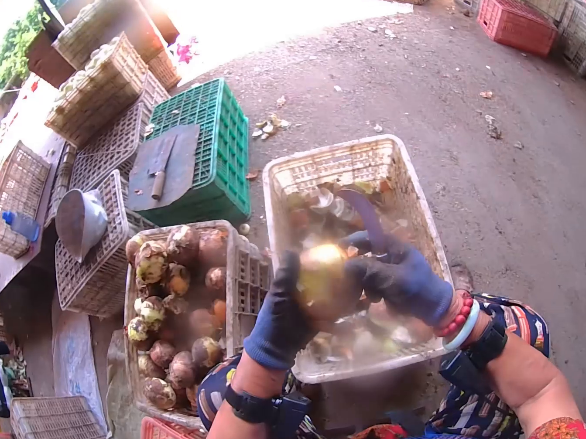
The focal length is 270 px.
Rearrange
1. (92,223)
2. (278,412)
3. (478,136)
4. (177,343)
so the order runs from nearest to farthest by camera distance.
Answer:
(278,412) → (177,343) → (92,223) → (478,136)

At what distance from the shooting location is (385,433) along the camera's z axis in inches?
12.55

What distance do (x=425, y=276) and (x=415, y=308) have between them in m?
0.038

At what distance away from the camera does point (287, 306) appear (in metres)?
0.291

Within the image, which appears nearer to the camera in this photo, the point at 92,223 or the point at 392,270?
the point at 392,270

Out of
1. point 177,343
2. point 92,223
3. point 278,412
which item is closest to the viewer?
point 278,412

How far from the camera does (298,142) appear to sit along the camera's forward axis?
3.436 feet

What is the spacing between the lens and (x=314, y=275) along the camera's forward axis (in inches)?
11.44

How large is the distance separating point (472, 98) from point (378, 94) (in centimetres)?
48.0

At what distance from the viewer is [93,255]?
2.388 ft

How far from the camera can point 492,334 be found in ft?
0.726

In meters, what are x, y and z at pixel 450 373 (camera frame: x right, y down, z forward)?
(0.170, 0.168, 0.222)

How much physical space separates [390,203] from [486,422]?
25.29 inches

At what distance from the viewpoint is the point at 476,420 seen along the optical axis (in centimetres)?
24.0

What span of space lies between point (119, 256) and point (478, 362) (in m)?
0.959

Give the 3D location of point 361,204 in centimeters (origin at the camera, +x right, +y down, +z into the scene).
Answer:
(7.5, -1.7, 29.3)

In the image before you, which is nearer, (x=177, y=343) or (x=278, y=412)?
(x=278, y=412)

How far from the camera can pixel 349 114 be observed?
1050 millimetres

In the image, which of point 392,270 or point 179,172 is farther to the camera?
point 179,172

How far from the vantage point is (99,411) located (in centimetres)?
79.6

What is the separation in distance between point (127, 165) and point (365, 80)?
1.095 m

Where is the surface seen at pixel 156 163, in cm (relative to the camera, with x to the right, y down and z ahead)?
(-45.2, -19.0, 79.6)

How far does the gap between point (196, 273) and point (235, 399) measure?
42.7 cm
